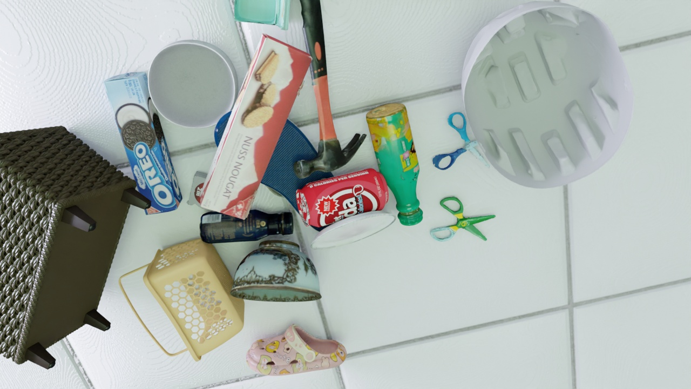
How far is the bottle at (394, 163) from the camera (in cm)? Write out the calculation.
Opposite edges: (383, 104), (414, 224)
Real size ≈ 21.1 cm
Apparent size = √((414 − 383)² + (224 − 104)²) = 124 px
Focal length ≈ 500 px
Depth = focal length × real size ÷ apparent size = 500 × 21.1 ÷ 124 = 85.1 cm
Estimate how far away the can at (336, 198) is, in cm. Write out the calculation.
Opposite edges: (297, 209), (386, 183)
Real size ≈ 15.5 cm
Apparent size = √((386 − 297)² + (209 − 183)²) = 93 px
Depth = focal length × real size ÷ apparent size = 500 × 15.5 ÷ 93 = 83.3 cm
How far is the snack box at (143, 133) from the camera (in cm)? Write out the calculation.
Opposite edges: (124, 73), (165, 212)
Real size ≈ 23.5 cm
Apparent size = √((165 − 124)² + (212 − 73)²) = 145 px
Depth = focal length × real size ÷ apparent size = 500 × 23.5 ÷ 145 = 81.0 cm
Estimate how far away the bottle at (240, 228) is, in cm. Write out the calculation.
Opposite edges: (199, 228), (293, 224)
Real size ≈ 16.4 cm
Apparent size = √((293 − 199)² + (228 − 224)²) = 94 px
Depth = focal length × real size ÷ apparent size = 500 × 16.4 ÷ 94 = 87.2 cm
